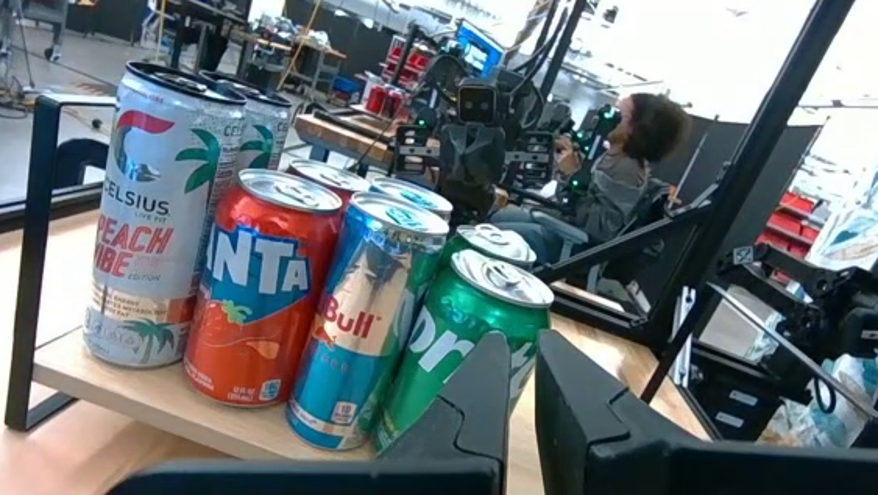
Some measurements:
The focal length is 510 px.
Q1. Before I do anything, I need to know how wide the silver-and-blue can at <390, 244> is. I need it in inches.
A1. Roughly 1.9 inches.

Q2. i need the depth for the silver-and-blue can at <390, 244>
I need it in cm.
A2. Roughly 24.6 centimetres.

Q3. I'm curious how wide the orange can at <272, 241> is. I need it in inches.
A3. Roughly 2.3 inches.

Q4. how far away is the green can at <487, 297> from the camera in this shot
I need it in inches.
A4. Roughly 10.0 inches.

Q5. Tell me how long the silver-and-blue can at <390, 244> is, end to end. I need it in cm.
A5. Roughly 14.4 centimetres.

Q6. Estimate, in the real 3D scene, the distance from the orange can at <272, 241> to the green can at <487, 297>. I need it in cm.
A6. Roughly 10.7 centimetres.

